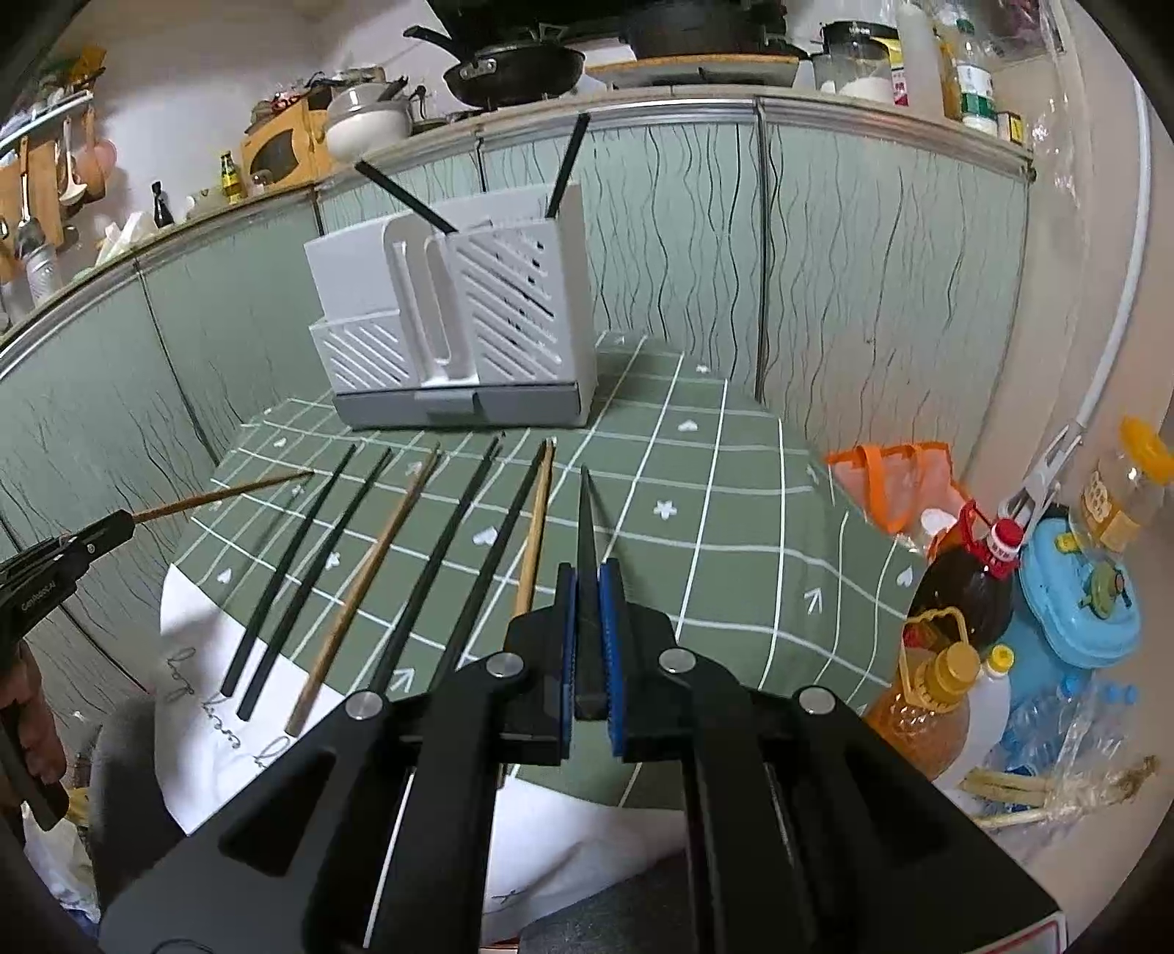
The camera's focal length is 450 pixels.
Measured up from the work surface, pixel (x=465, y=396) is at 4 cm.
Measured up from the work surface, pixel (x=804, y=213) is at 13 cm.
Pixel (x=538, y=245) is 14 cm above the work surface.
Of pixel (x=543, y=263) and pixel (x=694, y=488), pixel (x=543, y=263) is higher.
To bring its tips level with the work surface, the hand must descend 8 cm.
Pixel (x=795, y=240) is 9 cm above the work surface.
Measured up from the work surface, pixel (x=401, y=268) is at 14 cm.
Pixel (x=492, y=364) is 6 cm above the work surface.
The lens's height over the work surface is 19 cm.
